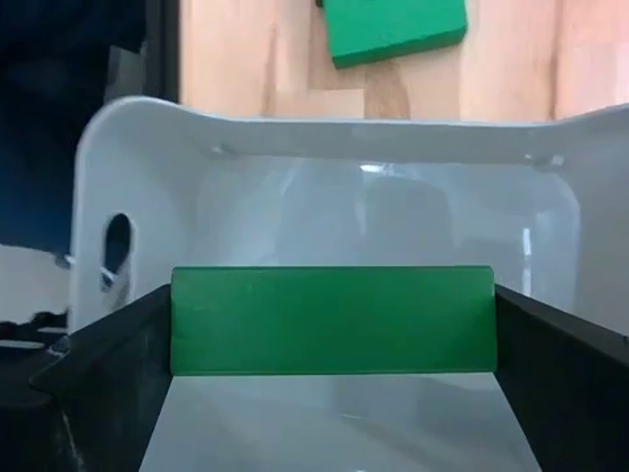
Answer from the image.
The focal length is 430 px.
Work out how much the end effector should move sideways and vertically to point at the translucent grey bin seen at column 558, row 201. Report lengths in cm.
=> Approximately 10.3 cm right and 0.4 cm up.
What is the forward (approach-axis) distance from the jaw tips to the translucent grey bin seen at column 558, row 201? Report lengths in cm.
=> The translucent grey bin seen at column 558, row 201 is 8.2 cm ahead.
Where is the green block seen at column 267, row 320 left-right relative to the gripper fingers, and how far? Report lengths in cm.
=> About 1.8 cm left, I think.
